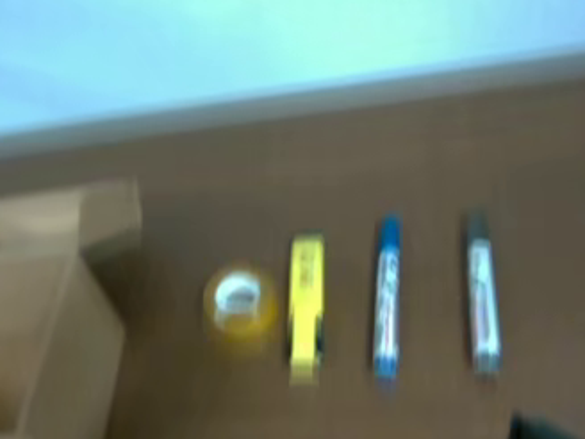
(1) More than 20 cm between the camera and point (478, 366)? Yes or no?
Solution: yes
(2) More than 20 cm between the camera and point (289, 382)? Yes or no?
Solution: yes
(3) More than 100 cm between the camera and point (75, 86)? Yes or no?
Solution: no
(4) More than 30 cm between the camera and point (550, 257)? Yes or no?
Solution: yes
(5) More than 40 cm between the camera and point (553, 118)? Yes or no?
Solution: yes
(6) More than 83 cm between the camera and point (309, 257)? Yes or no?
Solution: no
